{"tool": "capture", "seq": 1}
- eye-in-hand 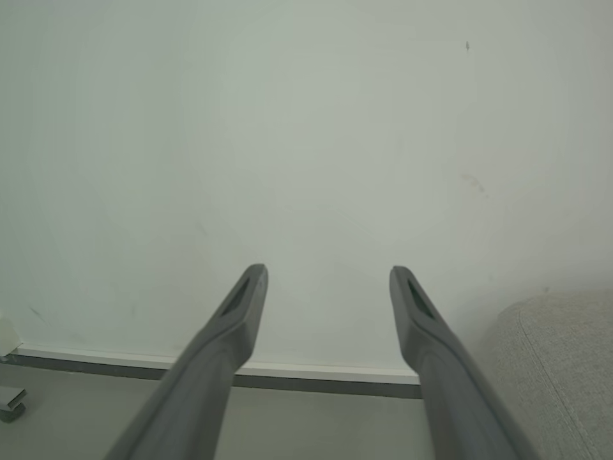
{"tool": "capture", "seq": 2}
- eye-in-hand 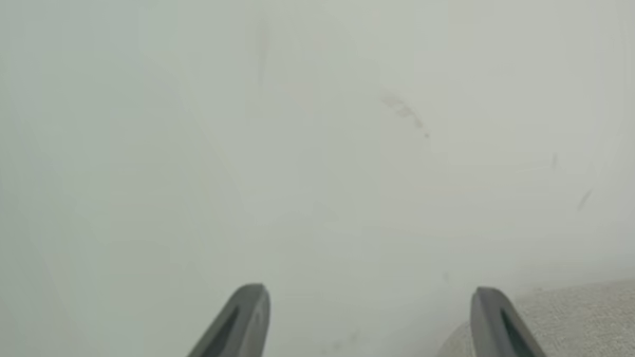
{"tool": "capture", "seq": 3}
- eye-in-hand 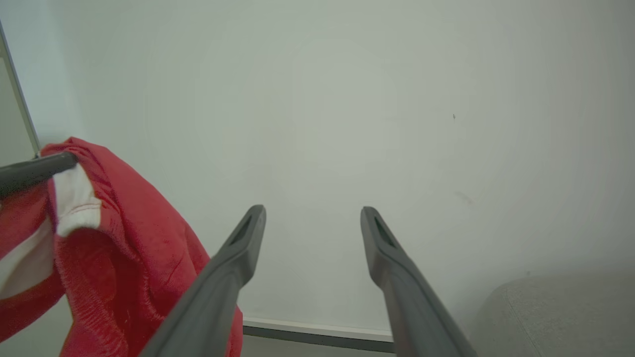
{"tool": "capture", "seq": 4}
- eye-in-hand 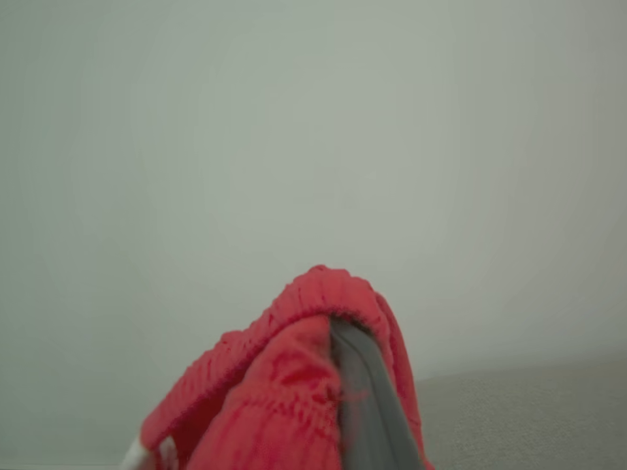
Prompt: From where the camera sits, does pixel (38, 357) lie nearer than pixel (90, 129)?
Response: no

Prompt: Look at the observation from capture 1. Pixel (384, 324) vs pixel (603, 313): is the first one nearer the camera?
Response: no

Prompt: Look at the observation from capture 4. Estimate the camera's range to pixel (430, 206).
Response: It's 53.4 centimeters away.

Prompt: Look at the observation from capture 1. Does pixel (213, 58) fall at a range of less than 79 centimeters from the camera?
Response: yes

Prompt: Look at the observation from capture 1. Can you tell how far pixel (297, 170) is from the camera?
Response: That's 43.2 centimeters.

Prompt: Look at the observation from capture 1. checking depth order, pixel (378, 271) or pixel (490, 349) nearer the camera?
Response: Pixel (490, 349) is nearer the lens.

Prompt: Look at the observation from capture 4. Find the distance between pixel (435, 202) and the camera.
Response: Approximately 53.2 centimeters.

